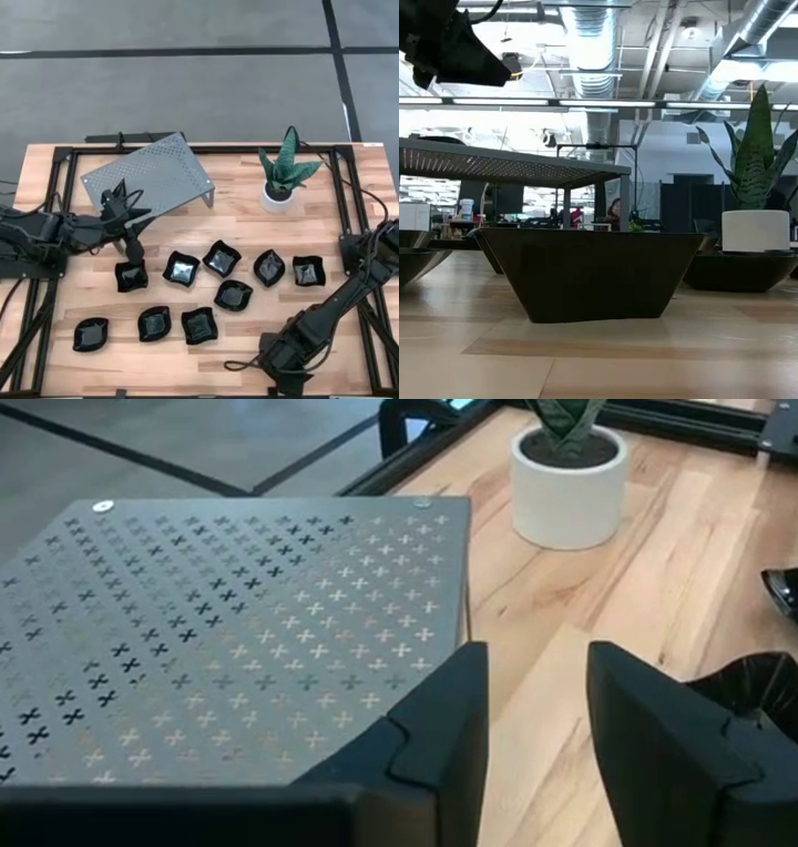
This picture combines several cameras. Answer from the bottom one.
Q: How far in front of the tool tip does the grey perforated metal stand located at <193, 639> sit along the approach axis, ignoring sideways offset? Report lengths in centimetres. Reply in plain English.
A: Depth-wise, along the approach, the grey perforated metal stand located at <193, 639> lies in front of the fingers by 10.8 centimetres.
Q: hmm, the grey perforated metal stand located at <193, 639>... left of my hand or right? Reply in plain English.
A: The lateral correction needed for the grey perforated metal stand located at <193, 639> is to the left.
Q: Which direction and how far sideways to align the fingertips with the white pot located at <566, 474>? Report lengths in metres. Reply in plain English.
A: Lining my fingers up with the white pot located at <566, 474> takes a sideways move of 0.049 metres right.
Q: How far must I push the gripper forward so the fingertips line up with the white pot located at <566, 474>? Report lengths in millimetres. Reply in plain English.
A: Counting only the direction the gripper points, the white pot located at <566, 474> is ahead of the jaw tips by 354 millimetres.
